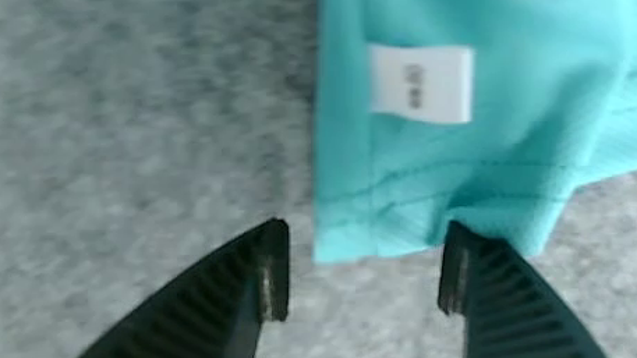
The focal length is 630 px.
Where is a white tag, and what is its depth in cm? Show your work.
Pixel: (418, 82)
Opposite edges: (372, 83), (471, 85)
Size in pixels = √((471 - 372)² + (85 - 83)²) = 99 px
Actual size ≈ 2.0 cm
Depth = focal length · actual size / size in pixels = 630 · 2.0 / 99 = 12.7 cm
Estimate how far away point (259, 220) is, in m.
0.133
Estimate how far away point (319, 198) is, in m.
0.132
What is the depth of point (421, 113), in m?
0.123
